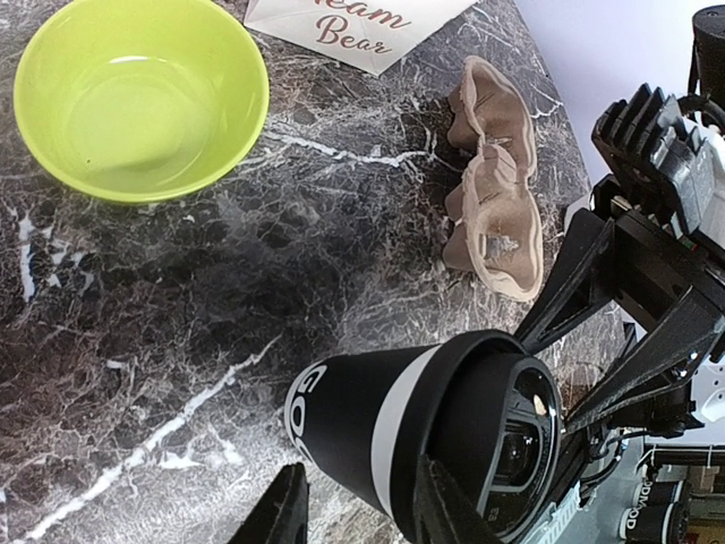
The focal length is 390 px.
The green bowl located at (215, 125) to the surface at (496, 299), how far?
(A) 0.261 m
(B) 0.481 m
A

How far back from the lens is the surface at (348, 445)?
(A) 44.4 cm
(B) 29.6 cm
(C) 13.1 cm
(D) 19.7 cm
C

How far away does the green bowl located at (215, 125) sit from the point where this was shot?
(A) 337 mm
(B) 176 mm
B

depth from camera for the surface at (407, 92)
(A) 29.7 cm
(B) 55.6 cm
A

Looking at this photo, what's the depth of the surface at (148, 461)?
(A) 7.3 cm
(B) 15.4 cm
B

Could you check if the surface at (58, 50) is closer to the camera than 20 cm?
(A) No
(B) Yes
B

